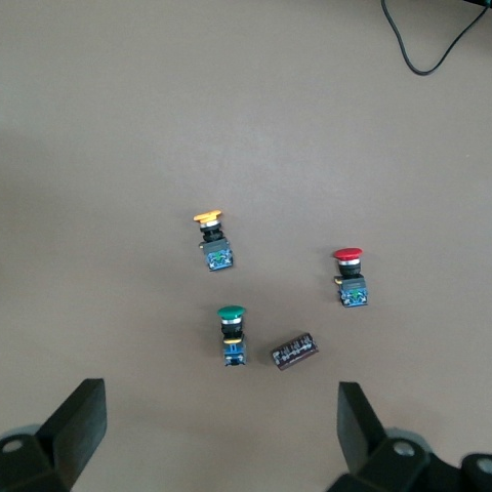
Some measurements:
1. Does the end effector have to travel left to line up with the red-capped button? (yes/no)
No.
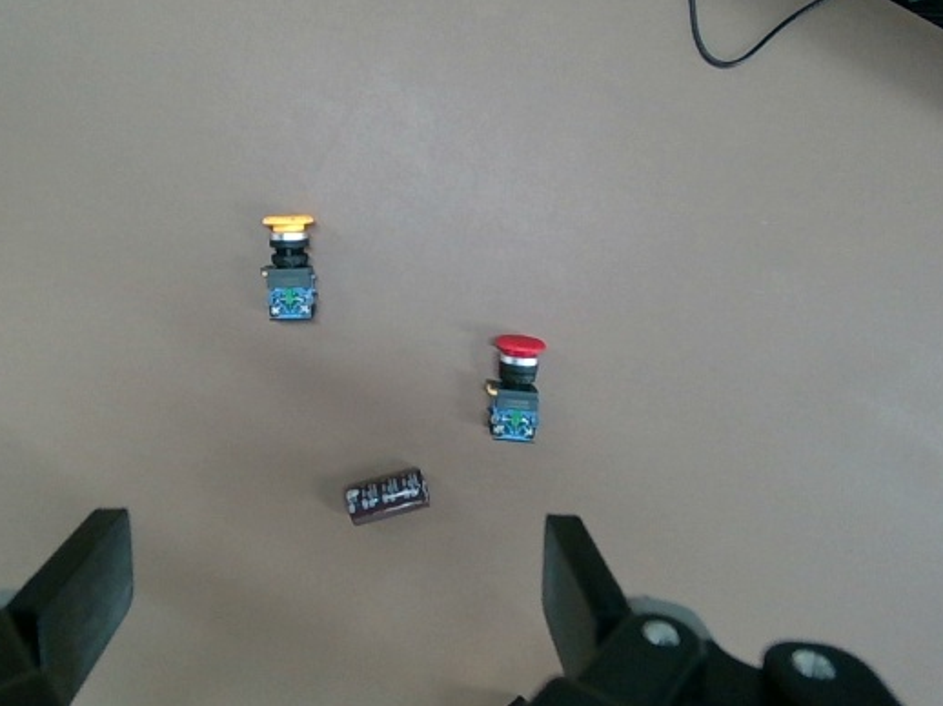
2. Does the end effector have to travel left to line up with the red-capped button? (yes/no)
No.
